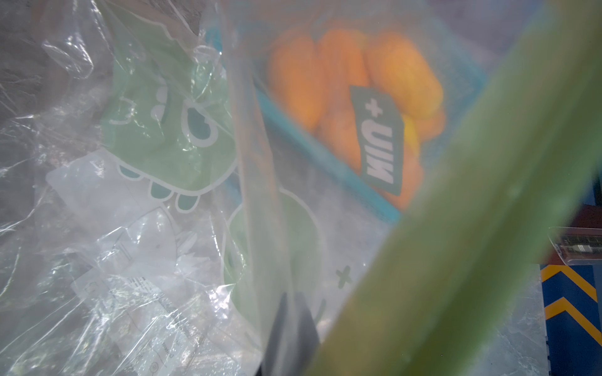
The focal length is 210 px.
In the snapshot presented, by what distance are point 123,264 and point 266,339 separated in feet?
0.557

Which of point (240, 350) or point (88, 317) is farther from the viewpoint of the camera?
point (240, 350)

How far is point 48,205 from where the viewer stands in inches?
8.30

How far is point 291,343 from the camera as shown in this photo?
0.218 feet

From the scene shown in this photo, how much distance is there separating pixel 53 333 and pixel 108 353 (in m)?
0.052

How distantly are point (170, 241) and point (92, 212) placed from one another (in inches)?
3.17

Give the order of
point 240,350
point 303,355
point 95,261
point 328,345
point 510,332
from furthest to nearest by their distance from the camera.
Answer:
1. point 510,332
2. point 240,350
3. point 95,261
4. point 328,345
5. point 303,355

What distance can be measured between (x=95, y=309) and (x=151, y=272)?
2.19 inches

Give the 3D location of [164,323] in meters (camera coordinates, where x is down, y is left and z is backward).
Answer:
(0.144, 0.143, -0.232)

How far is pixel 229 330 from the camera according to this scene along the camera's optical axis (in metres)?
0.254

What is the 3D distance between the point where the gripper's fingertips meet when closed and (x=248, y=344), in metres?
0.220

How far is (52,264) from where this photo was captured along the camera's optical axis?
0.207m

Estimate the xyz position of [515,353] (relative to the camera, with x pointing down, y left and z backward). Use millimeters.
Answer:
(318, -444, -423)

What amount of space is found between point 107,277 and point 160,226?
0.066m

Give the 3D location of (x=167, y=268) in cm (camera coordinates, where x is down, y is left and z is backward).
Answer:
(8.9, 14.3, -23.8)

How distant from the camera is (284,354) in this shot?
0.062 meters

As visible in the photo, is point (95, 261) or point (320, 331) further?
point (320, 331)

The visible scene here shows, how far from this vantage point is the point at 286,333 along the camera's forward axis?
6.9 cm

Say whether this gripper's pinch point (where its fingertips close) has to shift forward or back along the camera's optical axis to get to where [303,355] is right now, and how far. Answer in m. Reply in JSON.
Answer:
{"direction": "back", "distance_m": 0.035}

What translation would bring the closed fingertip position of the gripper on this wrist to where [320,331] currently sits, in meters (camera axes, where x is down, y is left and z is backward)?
(0.117, -0.031, -0.162)

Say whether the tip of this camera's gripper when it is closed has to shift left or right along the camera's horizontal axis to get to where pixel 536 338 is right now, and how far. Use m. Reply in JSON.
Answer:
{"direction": "right", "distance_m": 0.517}

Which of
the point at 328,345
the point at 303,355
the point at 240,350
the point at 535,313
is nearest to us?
the point at 303,355

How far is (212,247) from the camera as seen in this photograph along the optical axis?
25.6cm

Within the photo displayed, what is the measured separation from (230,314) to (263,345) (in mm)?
96

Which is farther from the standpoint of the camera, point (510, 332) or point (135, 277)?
point (510, 332)

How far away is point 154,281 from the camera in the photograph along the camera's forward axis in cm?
23.2

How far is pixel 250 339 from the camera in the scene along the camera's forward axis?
0.856 feet
